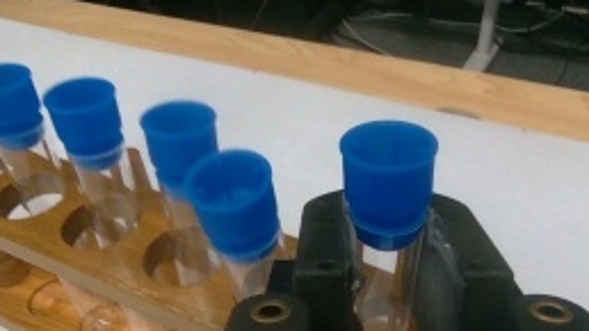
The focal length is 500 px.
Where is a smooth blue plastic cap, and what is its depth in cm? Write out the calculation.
Location: (389, 181)
Edge pixels: (389, 119), (389, 249)
Size in the image = 249 - 119 = 130 px
True size: about 2.0 cm
Depth = focal length * true size / size in the image = 500 * 2.0 / 130 = 7.7 cm
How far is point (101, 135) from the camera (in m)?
0.121
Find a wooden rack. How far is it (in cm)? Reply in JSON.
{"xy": [21, 233], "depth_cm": 14.2}
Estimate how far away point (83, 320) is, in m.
0.201
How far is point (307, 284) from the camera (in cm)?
7.3
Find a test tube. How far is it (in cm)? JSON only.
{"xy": [382, 279], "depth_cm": 8.3}
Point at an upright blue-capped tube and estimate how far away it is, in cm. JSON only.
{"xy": [386, 233], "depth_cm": 7.8}
